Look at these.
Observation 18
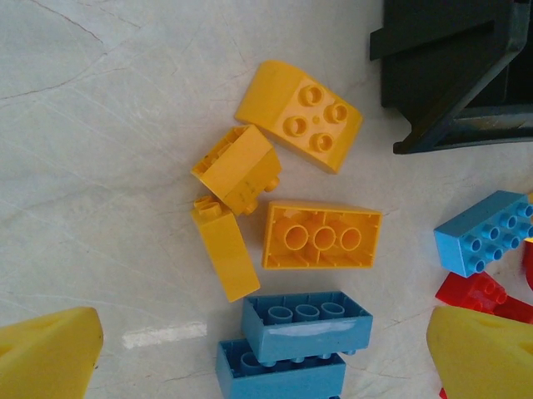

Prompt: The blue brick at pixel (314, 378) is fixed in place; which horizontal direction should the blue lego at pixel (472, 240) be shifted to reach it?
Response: left

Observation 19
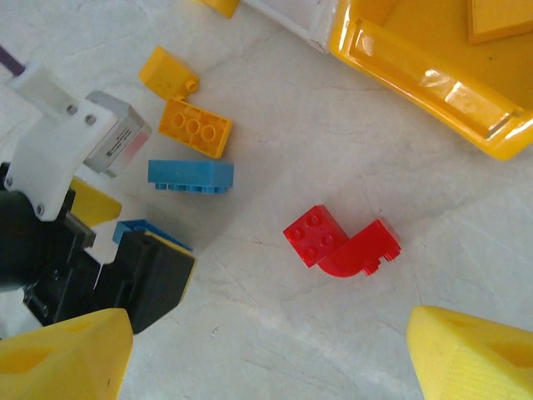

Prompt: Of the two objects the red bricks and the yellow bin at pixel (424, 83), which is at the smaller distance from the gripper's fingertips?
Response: red bricks

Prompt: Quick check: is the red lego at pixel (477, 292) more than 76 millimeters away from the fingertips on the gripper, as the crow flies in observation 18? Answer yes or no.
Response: yes

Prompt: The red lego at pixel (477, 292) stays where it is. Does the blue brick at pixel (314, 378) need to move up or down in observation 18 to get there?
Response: up

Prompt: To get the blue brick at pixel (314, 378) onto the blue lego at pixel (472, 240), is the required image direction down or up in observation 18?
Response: up

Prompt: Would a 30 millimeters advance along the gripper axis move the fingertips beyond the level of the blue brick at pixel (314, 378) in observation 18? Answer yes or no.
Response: no

